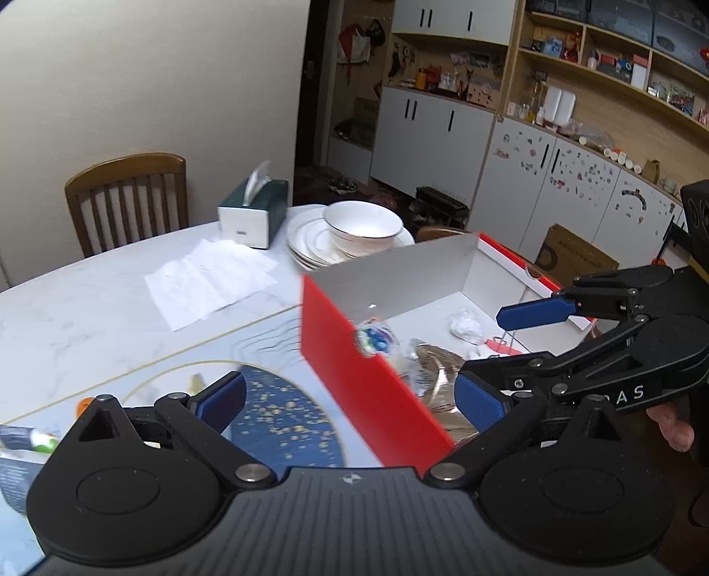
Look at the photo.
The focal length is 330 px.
**Tell me the distance between the surface at (592, 157) and the surface at (429, 266). In m, please.**
Somewhere around 1.61 metres.

**How far off is the surface at (429, 266) from whoever took this picture? In m, please.**
That's 0.42 metres.

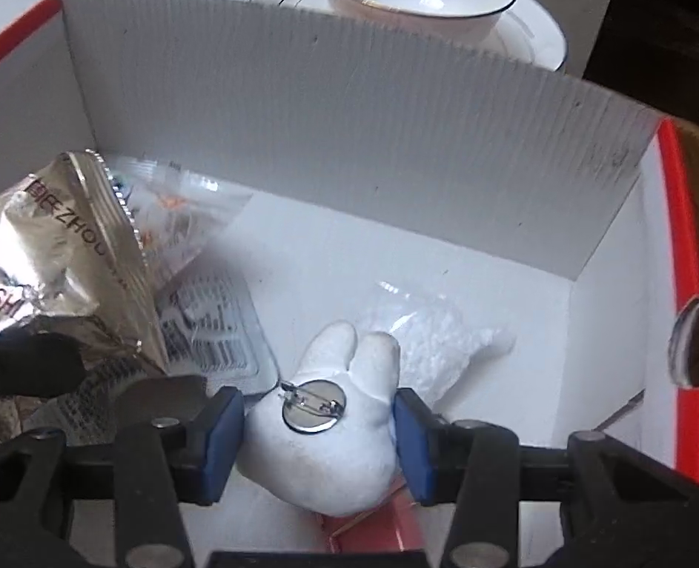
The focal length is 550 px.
**Tell me the distance between the surface at (520, 455) and the surface at (324, 293). In m, please.**
Somewhere around 0.17 metres.

**How far off is the surface at (382, 341) from whoever took this picture? In m, please.**
That's 0.15 metres.

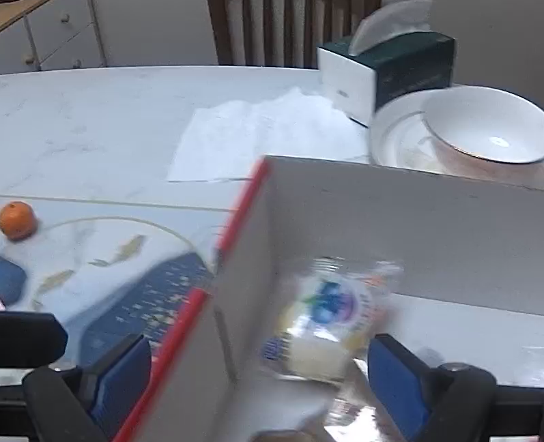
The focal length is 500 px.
**Tell me the distance between the surface at (33, 395) and the surface at (469, 115). In m, please.**
Somewhere around 0.41 metres.

**How far off is the surface at (469, 115) from whoever took this picture? In m, please.**
That's 0.41 metres.

